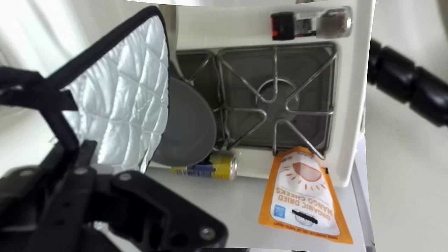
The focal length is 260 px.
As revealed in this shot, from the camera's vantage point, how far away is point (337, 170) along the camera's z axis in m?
0.515

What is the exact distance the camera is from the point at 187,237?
8.8cm

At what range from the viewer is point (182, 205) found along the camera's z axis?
0.317ft

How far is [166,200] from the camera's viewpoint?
10.2 cm

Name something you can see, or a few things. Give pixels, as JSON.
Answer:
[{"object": "potholder", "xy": [133, 90]}, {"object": "pan", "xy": [188, 129]}]

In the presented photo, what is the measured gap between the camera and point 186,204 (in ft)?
0.320

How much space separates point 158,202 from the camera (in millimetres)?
101
